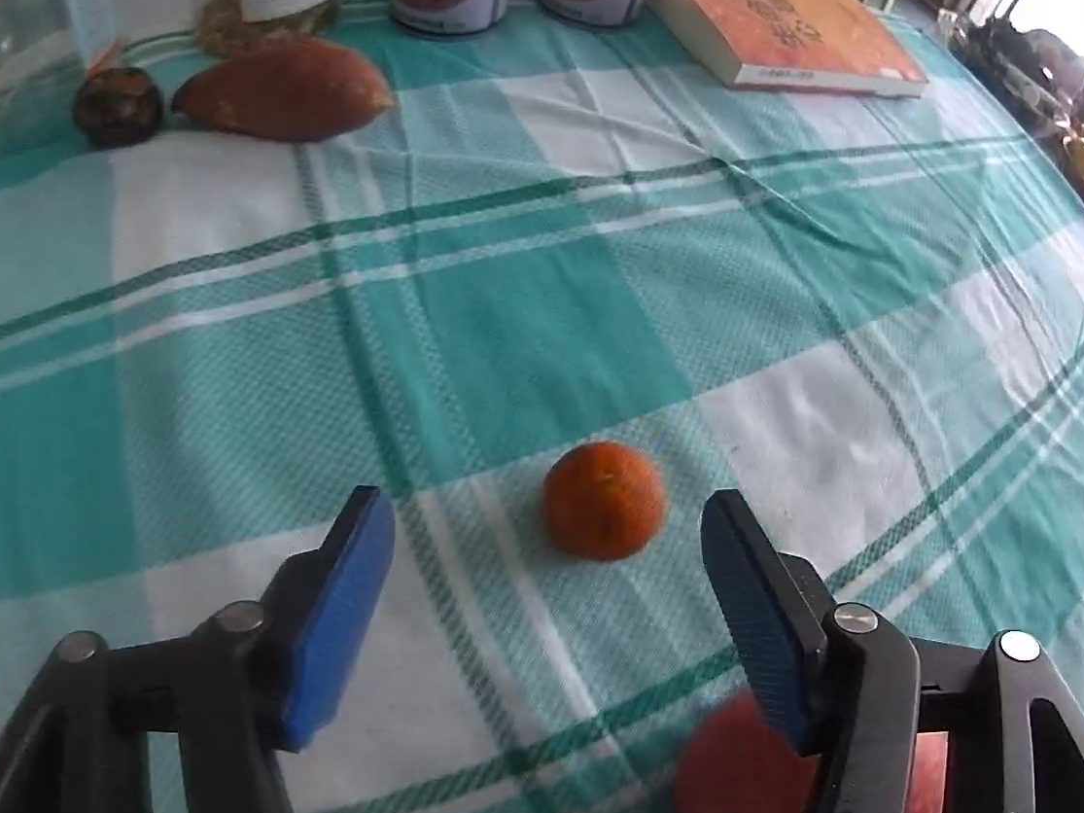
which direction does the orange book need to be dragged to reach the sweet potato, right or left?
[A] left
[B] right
A
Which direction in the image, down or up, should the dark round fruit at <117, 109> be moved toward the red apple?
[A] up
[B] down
B
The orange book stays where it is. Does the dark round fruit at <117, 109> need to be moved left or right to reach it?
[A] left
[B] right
B
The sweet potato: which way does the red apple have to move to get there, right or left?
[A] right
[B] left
B
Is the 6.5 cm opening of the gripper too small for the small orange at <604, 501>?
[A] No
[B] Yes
A
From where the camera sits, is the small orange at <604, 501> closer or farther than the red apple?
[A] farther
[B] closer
A
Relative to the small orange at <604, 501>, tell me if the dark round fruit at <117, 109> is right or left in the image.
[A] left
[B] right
A
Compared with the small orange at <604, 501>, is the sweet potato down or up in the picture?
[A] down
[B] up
B
